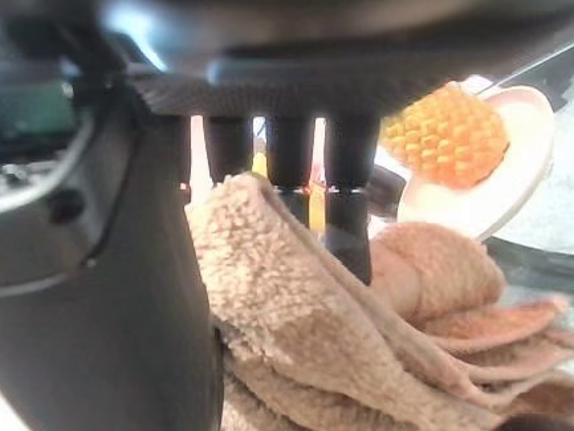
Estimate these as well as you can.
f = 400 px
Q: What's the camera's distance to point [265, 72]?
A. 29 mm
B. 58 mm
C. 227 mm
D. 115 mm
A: B
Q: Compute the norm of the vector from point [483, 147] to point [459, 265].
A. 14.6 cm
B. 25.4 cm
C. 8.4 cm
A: B
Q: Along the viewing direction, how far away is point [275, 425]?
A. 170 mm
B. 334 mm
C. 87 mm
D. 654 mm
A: C
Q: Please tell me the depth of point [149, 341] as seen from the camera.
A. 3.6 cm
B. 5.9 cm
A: B
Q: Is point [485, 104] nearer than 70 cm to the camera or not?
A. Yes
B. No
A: A
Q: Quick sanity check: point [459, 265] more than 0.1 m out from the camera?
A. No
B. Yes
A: B
